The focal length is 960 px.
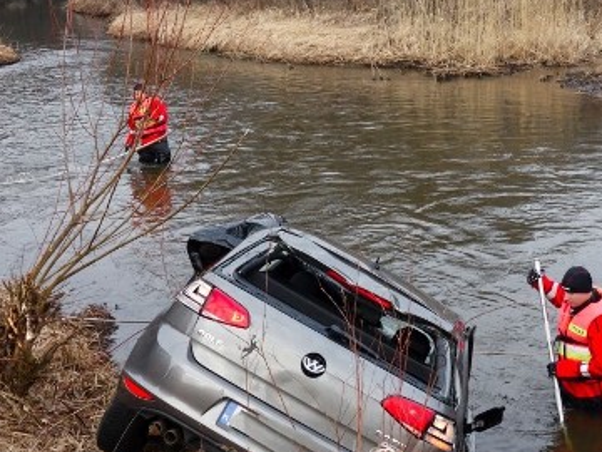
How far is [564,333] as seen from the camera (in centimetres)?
737

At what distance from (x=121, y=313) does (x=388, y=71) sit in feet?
56.9

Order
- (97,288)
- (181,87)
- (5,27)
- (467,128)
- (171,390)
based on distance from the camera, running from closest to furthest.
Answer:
(171,390) → (97,288) → (467,128) → (181,87) → (5,27)

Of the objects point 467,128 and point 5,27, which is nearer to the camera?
point 467,128

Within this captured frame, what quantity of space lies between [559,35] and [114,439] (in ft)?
71.0

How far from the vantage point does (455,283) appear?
32.7 feet

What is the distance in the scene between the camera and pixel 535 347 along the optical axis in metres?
8.61

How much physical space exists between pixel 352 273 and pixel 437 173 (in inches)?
374

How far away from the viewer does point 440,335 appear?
5.28 m

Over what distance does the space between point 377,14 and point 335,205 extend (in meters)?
16.5

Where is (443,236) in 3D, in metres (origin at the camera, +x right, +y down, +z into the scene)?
(1.67, 0.13, 11.54)

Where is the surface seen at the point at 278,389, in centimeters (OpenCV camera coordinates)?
(-11, 79, 465)

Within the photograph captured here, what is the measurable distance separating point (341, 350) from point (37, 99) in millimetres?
18561

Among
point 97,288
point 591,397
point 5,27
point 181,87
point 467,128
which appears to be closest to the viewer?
point 591,397

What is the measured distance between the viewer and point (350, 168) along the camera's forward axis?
590 inches

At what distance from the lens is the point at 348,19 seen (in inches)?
1174

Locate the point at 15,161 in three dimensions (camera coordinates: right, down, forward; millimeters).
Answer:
(-4673, -1064, 15525)

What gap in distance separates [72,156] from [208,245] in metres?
9.53

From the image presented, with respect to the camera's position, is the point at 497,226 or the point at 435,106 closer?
the point at 497,226

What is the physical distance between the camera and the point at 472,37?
24.4m

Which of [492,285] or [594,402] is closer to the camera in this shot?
[594,402]

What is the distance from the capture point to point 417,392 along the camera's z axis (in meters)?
4.76

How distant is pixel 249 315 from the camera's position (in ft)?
15.7
